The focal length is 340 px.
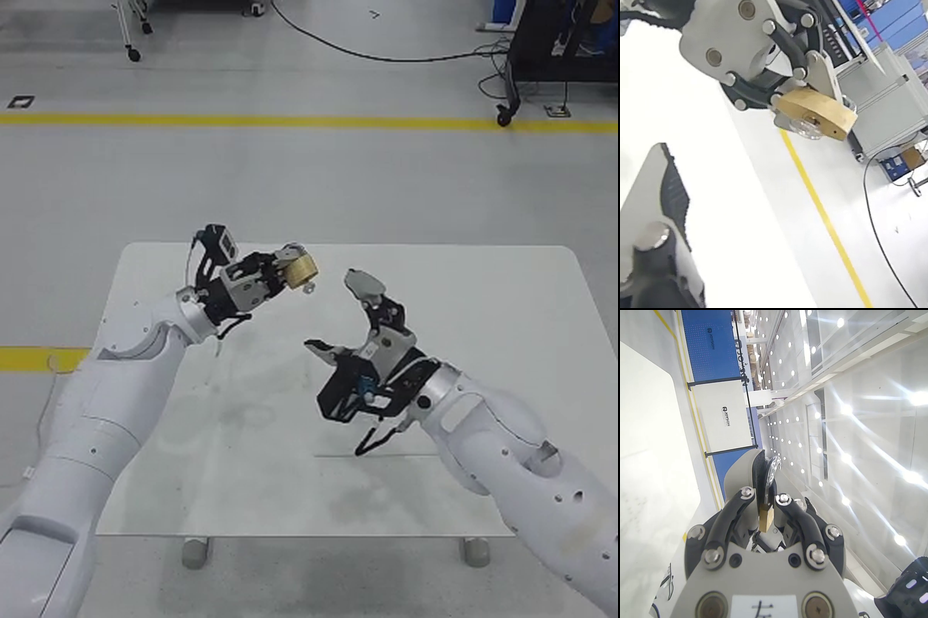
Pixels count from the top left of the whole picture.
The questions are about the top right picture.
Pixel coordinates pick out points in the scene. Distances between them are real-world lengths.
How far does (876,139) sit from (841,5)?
1.380m

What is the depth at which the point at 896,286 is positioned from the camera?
271.7 centimetres

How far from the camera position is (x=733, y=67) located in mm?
220

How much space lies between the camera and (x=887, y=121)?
3336mm

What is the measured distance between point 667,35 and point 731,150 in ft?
0.788

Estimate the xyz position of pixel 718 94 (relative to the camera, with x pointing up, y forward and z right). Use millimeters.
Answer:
(116, 645, -97)

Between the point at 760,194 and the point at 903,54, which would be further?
the point at 903,54

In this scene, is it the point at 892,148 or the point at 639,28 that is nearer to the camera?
the point at 639,28

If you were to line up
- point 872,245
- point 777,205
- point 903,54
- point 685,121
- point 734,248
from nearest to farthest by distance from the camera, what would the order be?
point 734,248 < point 685,121 < point 777,205 < point 872,245 < point 903,54

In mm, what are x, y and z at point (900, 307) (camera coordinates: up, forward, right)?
(-1183, 2579, 1001)

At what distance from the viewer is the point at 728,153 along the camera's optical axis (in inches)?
23.10

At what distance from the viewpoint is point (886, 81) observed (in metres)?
3.313

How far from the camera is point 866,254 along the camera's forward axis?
8.545 ft

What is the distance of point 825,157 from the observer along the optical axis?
2.961 metres

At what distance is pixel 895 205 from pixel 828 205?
163.3cm

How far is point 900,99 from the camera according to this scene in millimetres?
3247

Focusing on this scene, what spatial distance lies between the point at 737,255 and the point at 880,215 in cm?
307.6

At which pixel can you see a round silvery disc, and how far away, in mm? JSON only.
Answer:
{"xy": [811, 126], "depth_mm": 213}
